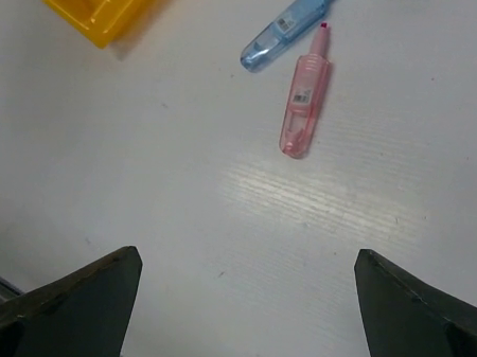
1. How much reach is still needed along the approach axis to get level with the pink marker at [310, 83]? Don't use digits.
twenty-one centimetres
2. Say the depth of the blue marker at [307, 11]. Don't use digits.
thirty-four centimetres
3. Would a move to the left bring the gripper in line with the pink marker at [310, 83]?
no
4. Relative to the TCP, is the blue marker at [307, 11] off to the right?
yes
